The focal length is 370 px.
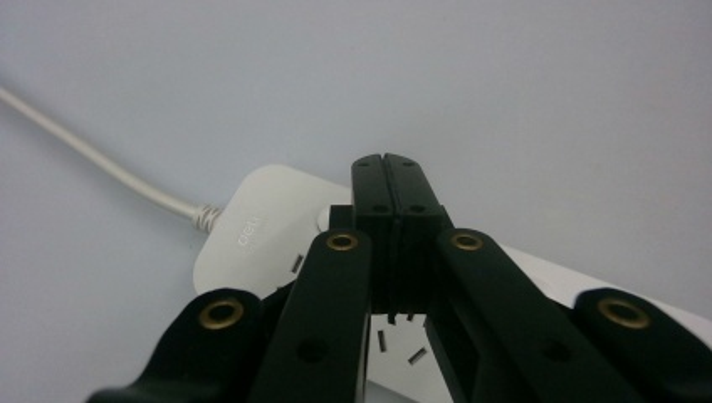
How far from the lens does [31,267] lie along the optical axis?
18.1 centimetres

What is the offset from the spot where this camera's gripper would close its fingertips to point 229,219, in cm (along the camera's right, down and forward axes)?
(-6.4, 0.5, 4.4)

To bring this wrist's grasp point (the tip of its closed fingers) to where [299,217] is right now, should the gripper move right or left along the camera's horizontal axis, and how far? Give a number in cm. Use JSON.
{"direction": "left", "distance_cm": 3.4}

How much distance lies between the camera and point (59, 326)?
0.169 metres

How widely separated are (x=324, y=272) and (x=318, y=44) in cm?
21.3

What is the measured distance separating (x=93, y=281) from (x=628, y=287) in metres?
0.258

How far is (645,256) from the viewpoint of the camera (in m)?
0.177

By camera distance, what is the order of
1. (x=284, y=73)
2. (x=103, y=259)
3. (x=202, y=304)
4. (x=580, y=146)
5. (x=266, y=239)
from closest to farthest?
(x=202, y=304) < (x=266, y=239) < (x=103, y=259) < (x=580, y=146) < (x=284, y=73)

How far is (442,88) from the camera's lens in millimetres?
225

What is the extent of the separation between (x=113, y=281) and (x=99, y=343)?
0.094 ft

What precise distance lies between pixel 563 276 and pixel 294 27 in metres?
0.222

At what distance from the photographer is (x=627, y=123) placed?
0.211 m

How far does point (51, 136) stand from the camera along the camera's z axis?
21.4 cm

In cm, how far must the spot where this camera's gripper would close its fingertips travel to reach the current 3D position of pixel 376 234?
2.8

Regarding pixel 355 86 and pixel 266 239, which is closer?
pixel 266 239

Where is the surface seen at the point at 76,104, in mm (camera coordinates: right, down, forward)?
(-174, -60, 224)

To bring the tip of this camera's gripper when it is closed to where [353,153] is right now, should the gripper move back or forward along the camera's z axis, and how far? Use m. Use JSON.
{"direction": "forward", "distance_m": 0.095}

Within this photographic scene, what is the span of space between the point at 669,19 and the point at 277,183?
285 millimetres

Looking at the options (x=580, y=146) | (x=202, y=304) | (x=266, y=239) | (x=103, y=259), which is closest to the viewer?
(x=202, y=304)

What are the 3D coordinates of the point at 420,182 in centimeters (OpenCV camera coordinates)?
(1.7, -0.5, 9.9)

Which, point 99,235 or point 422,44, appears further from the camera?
point 422,44

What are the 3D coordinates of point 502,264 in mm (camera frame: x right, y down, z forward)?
(28, 12, 71)

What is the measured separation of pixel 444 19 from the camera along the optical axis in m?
0.251

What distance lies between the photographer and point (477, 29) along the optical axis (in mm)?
246

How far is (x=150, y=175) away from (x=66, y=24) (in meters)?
0.152

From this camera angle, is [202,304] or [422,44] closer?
[202,304]

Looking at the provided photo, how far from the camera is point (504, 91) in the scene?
0.223 m
